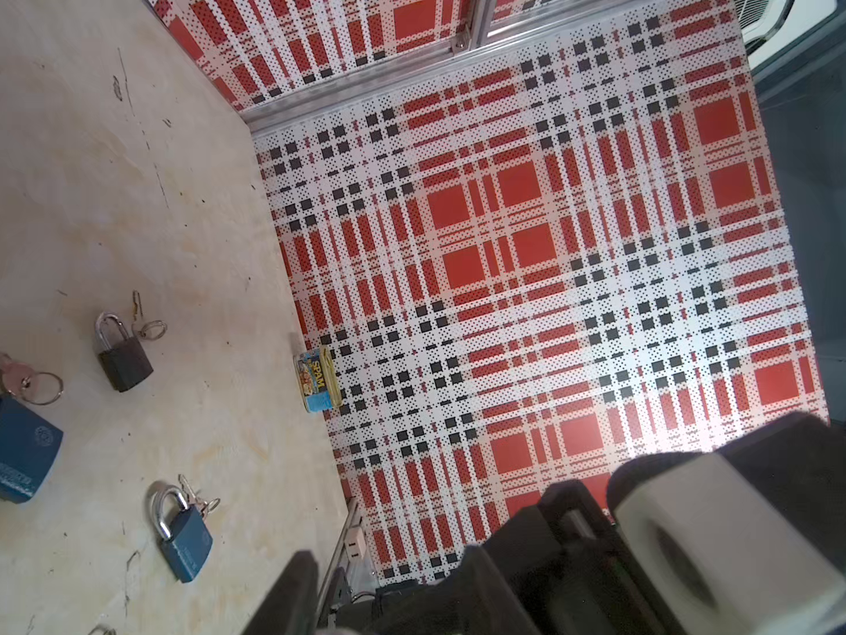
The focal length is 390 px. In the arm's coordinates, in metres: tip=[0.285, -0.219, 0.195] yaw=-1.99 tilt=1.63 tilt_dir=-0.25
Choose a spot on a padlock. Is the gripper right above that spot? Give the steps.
Padlock: pixel (1, 456)
Where the gripper would land: (383, 572)
Error right in the picture ~ -0.036 m
Error up in the picture ~ 0.085 m
Picture right, in the arm's axes = (cos(yaw), sin(yaw)) = (cos(-1.99), sin(-1.99)) = (-0.407, -0.913)
Picture up, in the arm's axes = (-sin(yaw), cos(yaw)) = (0.913, -0.407)
Move = error right * picture right + error up * picture up = -0.036 * (-0.407, -0.913) + 0.085 * (0.913, -0.407) = (0.092, -0.002) m
Target = tip + move = (0.285, -0.219) + (0.092, -0.002) = (0.377, -0.221) m
Length of the move = sqrt(0.092**2 + (-0.002)**2) = 0.092 m
Lined up (within 0.02 m)? 0.092 >= 0.02, so no
